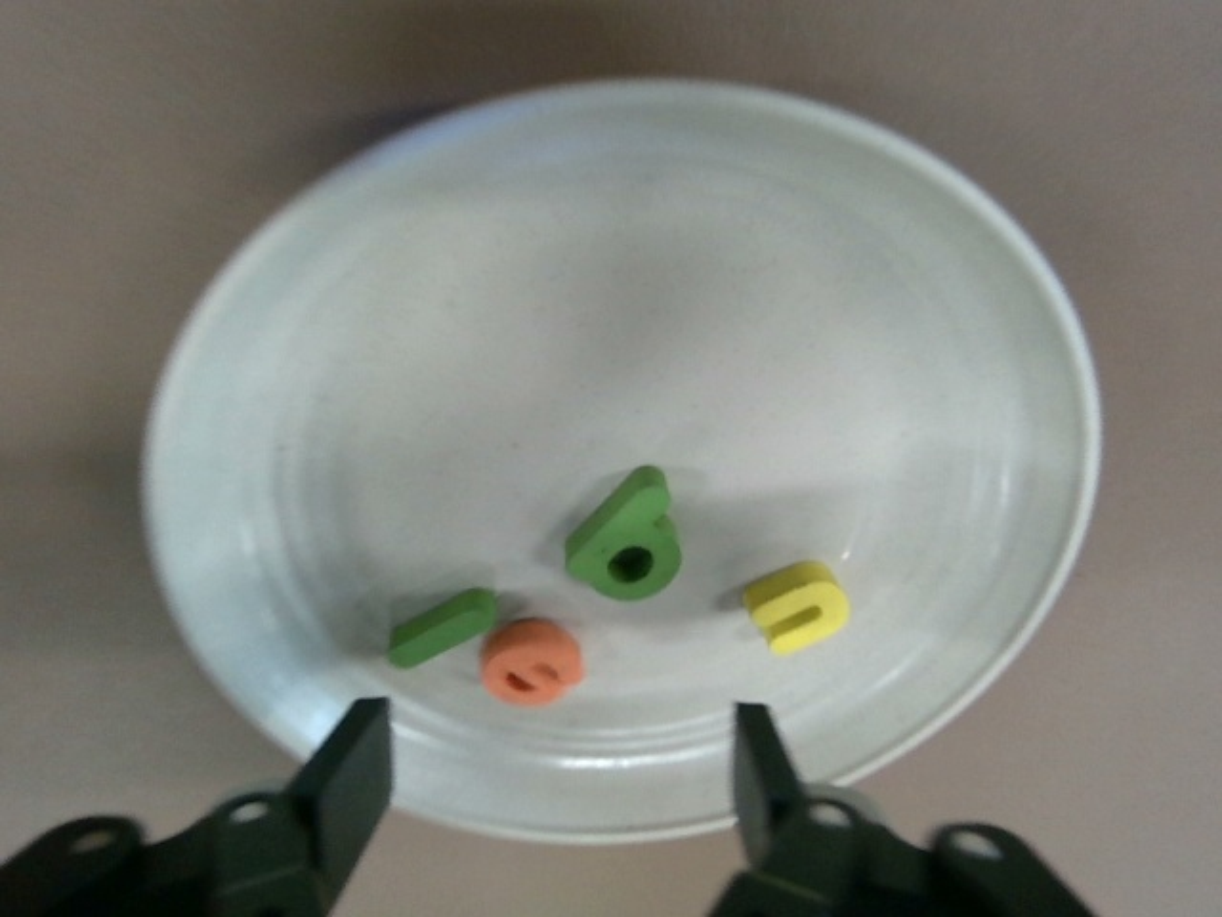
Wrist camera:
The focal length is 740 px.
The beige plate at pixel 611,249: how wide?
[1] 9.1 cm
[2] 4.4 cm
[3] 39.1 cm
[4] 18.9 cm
4
